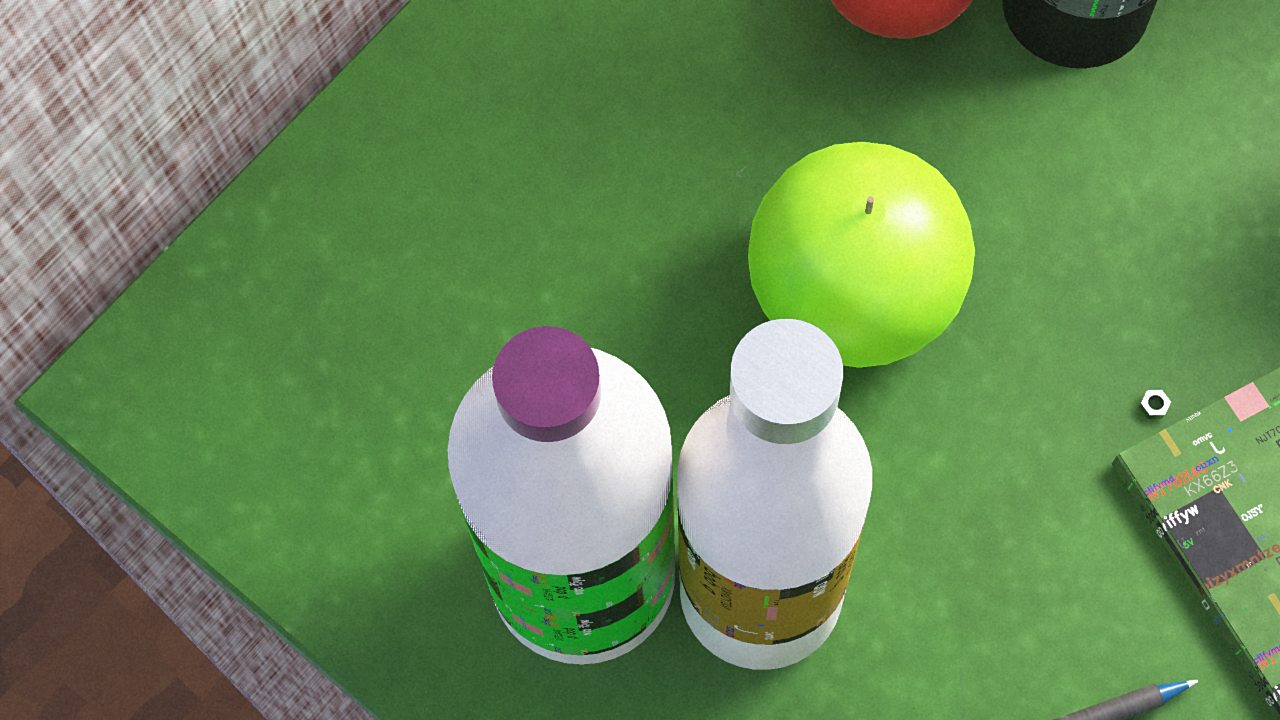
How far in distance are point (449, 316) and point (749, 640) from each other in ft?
0.604

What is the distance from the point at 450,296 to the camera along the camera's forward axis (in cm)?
83.0

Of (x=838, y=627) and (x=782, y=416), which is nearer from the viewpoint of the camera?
(x=782, y=416)

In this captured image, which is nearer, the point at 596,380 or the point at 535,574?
the point at 596,380

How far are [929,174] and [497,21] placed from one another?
205mm

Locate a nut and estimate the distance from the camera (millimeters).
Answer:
[1158, 397], 805 millimeters

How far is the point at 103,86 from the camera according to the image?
0.771 meters

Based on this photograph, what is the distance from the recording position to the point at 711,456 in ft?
2.066

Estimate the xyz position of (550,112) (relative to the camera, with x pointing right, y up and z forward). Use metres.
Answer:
(-0.036, 0.099, 0.857)

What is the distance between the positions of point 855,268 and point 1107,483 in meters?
0.134

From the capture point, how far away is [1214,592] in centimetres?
77.0

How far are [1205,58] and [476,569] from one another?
0.357m

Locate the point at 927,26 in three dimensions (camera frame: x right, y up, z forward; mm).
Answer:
(112, 130, 834)

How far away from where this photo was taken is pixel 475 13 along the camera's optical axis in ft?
2.867

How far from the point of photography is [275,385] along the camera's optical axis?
0.818 meters

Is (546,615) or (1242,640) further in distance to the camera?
(1242,640)

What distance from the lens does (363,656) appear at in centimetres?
78.0

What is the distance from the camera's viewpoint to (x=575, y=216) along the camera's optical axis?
841 millimetres
